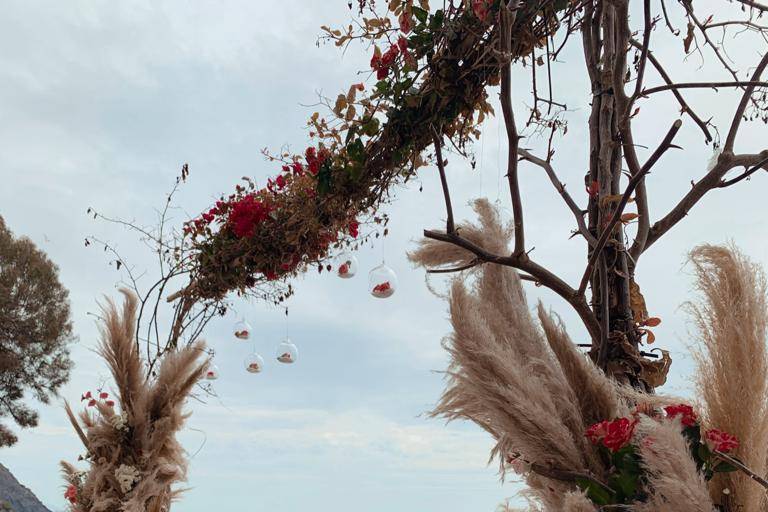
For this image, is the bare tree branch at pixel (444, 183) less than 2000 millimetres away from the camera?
No.

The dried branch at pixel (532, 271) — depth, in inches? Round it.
Roughly 93 inches from the viewpoint.

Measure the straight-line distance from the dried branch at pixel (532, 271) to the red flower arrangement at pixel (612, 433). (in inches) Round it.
Around 20 inches.

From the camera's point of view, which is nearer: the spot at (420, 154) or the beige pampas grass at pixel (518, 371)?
It looks like the beige pampas grass at pixel (518, 371) is nearer.

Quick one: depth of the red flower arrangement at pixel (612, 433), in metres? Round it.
2.00 metres or so.

